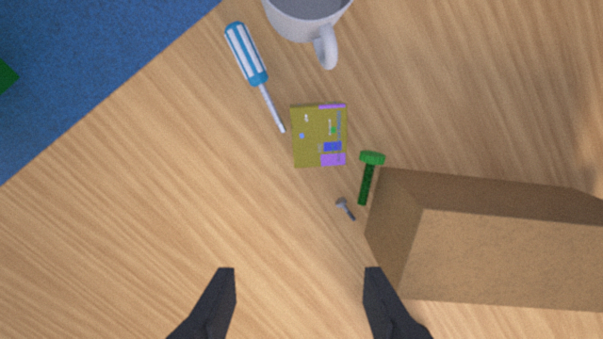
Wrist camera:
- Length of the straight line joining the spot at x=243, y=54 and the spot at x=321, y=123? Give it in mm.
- 99 mm
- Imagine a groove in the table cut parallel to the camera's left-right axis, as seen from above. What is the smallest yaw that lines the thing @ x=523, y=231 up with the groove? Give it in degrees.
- 7°
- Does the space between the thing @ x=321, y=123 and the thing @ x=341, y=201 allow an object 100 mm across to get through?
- no
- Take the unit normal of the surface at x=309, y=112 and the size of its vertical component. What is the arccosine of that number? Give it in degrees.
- 1°
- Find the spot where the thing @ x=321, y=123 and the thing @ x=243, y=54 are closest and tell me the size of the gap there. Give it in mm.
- 5 mm
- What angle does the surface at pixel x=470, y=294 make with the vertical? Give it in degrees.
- 90°
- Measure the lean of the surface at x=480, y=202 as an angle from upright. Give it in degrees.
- 0°
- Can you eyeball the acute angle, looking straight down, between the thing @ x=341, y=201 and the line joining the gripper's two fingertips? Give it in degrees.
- 53°
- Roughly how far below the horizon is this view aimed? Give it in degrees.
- 70°
